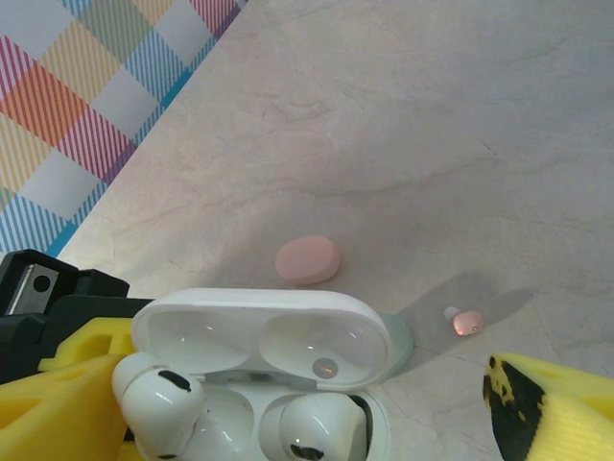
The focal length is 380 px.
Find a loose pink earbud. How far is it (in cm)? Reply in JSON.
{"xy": [466, 323], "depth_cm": 27.3}
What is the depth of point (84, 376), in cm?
7.7
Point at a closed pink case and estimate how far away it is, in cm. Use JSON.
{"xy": [307, 260], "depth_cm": 34.3}
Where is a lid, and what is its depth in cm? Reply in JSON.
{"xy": [258, 337], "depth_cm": 8.9}
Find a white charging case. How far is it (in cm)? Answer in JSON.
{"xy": [241, 419], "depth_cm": 8.6}
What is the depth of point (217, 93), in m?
0.590
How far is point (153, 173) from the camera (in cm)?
56.1
